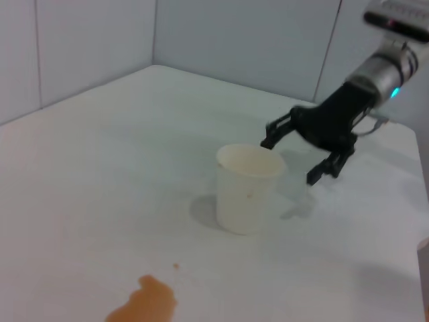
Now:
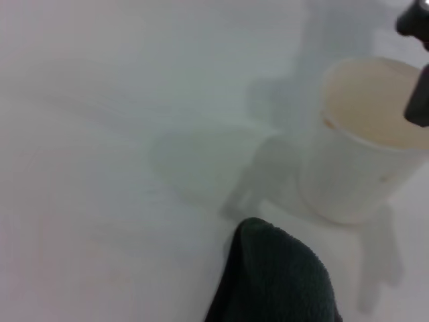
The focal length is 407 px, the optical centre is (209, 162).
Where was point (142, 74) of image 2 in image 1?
[132, 163]
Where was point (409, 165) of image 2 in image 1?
[259, 185]
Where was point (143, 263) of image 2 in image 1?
[123, 241]
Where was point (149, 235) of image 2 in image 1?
[128, 231]
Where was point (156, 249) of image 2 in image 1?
[131, 236]
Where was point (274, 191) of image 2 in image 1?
[202, 219]
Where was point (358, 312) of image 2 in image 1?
[241, 270]
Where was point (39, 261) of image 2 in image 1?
[65, 236]
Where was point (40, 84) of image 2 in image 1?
[71, 163]
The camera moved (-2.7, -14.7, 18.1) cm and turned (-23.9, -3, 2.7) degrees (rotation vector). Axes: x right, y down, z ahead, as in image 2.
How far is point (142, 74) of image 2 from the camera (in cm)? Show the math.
Match in image 1: (132, 163)
Lens distortion: small
With the camera's turn undone = (132, 163) rotated by (23.9, 3, -2.7) degrees = (144, -13)
Parallax in y = -13 − 74 = -87 px
Pixels from centre = -13 − 162 = -175 px
Depth = (focal length × move down − pixels from centre × move ahead) / parallax = (407 × (-14.7) − (-175) × 18.1) / (-87) = (-5982.9 − (-3167.5)) / (-87) = -2815.4 / (-87) = 32.4 cm
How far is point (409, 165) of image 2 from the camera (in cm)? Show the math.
Match in image 1: (259, 185)
Lens distortion: small
With the camera's turn undone = (259, 185) rotated by (23.9, 3, -2.7) degrees = (282, 5)
Parallax in y = 5 − 165 = -160 px
Pixels from centre = 5 − 162 = -157 px
Depth = (focal length × move down − pixels from centre × move ahead) / parallax = (407 × (-14.7) − (-157) × 18.1) / (-160) = (-5982.9 − (-2841.7)) / (-160) = -3141.2 / (-160) = 19.6 cm
